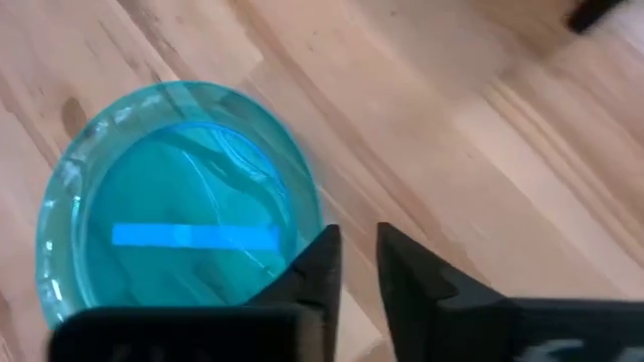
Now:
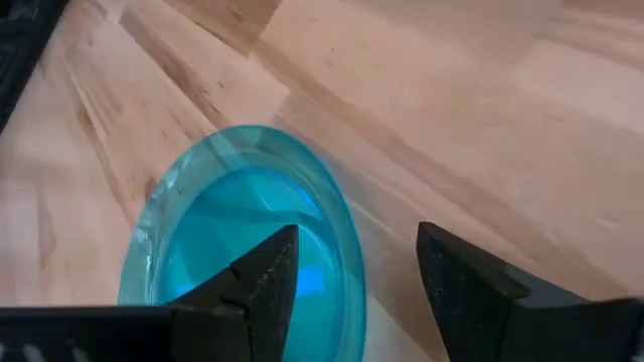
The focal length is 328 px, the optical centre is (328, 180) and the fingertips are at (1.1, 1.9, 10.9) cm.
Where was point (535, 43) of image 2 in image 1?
[474, 97]
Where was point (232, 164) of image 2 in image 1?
[190, 115]
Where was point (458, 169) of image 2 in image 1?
[399, 173]
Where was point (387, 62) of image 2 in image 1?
[363, 67]
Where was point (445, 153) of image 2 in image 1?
[393, 158]
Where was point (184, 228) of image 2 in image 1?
[126, 163]
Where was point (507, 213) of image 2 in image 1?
[425, 212]
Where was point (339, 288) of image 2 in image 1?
[291, 247]
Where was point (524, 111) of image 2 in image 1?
[454, 146]
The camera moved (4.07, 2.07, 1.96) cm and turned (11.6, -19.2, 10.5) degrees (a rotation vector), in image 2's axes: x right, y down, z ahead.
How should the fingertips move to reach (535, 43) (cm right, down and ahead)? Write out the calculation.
Match in image 1: (474, 97)
Lens distortion: small
With the camera's turn undone = (474, 97) rotated by (-11.6, 19.2, -10.5) degrees = (607, 113)
Disparity in x = 607 − 535 = 72 px
Pixels from centre = 607 − 328 = 279 px
Depth = (focal length × move right − pixels from centre × move ahead) ÷ disparity = (328 × 4.07 − 279 × 1.96) ÷ 72 = (1334.96 − 546.84) ÷ 72 = 788.12 ÷ 72 = 10.9 cm
Right of the camera = (x − centre x) × depth ÷ focal length = (535 − 328) × 10.9 ÷ 328 = 6.9 cm
Down from the camera = (y − centre y) × depth ÷ focal length = (43 − 180) × 10.9 ÷ 328 = -4.6 cm
From the fingertips = (right, down, depth) − fingertips = (6.9, -4.6, 10.9) − (1.1, 1.9, 10.9) = (5.8, -6.5, 0.0) cm
Between the fingers? no
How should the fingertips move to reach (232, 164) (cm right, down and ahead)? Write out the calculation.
Match in image 1: (190, 115)
Lens distortion: small
With the camera's turn undone = (190, 115) rotated by (-11.6, 19.2, -10.5) degrees = (305, 199)
Disparity in x = 305 − 232 = 73 px
Pixels from centre = 305 − 328 = -23 px
Depth = (focal length × move right − pixels from centre × move ahead) ÷ disparity = (328 × 4.07 − (-23) × 1.96) ÷ 73 = (1334.96 − (-45.08)) ÷ 73 = 1380.04 ÷ 73 = 18.9 cm
Right of the camera = (x − centre x) × depth ÷ focal length = (232 − 328) × 18.9 ÷ 328 = -5.5 cm
Down from the camera = (y − centre y) × depth ÷ focal length = (164 − 180) × 18.9 ÷ 328 = -0.9 cm
From the fingertips = (right, down, depth) − fingertips = (-5.5, -0.9, 18.9) − (1.1, 1.9, 10.9) = (-6.6, -2.8, 8.0) cm
Between the fingers? no
